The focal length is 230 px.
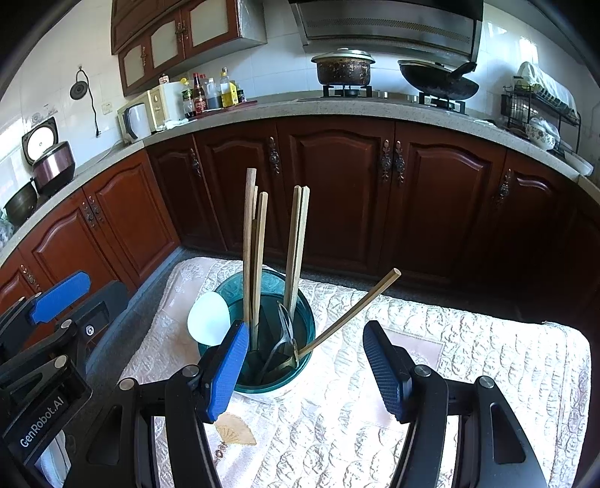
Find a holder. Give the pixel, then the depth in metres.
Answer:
(262,338), 0.254 metres

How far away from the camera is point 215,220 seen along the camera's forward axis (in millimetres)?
1093

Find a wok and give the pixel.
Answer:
(437, 78)

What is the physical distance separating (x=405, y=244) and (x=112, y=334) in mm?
1513

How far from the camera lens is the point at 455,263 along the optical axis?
803mm

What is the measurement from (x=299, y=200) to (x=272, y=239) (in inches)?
34.99

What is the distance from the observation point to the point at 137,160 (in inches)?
34.36

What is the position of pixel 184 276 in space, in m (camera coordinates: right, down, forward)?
(-0.221, 0.018, 0.394)

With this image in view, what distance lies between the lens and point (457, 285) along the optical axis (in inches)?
34.27

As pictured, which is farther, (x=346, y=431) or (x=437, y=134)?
(x=437, y=134)

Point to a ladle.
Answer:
[284,333]

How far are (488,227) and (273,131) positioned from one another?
2.798 feet

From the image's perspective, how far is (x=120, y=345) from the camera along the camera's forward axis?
88.7cm

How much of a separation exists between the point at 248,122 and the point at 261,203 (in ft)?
2.286

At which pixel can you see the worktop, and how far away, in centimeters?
(165, 341), 32.4 centimeters

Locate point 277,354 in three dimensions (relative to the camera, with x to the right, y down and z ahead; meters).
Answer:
(-0.025, 0.088, 0.219)

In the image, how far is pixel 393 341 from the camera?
283 millimetres

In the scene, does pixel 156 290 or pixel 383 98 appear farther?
pixel 156 290

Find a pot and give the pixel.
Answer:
[343,67]

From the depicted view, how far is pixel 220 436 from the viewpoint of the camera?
0.226 meters

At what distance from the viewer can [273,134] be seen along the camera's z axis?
71.4 cm

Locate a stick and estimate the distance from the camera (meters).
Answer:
(248, 240), 0.218 meters

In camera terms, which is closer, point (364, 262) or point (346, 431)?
point (346, 431)
